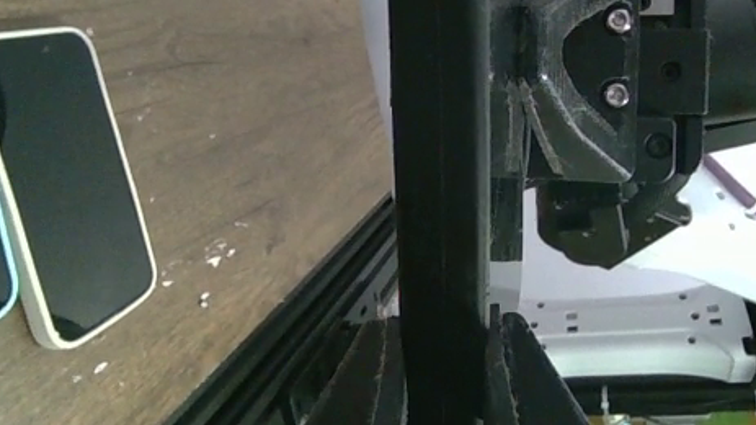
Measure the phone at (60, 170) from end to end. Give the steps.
Physical size ≈ 15.1 cm
Edge pixels: (27, 32), (100, 332)
Size in pixels = √((100 - 27)² + (332 - 32)²) = 309 px
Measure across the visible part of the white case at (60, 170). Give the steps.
Physical size ≈ 15.2 cm
Edge pixels: (26, 30), (100, 331)
Size in pixels = √((100 - 26)² + (331 - 30)²) = 310 px
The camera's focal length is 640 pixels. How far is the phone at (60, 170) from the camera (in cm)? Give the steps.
Depth = focal length × physical size / size in pixels = 640 × 15.1 / 309 = 31.3 cm
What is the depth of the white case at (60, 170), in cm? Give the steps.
Depth = focal length × physical size / size in pixels = 640 × 15.2 / 310 = 31.4 cm
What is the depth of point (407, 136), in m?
0.079
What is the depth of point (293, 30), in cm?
59.8
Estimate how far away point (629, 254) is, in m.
0.346
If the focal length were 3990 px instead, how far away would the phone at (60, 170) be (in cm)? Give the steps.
Depth = focal length × physical size / size in pixels = 3990 × 15.1 / 309 = 195.0 cm
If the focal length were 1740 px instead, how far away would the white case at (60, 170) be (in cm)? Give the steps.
Depth = focal length × physical size / size in pixels = 1740 × 15.2 / 310 = 85.3 cm
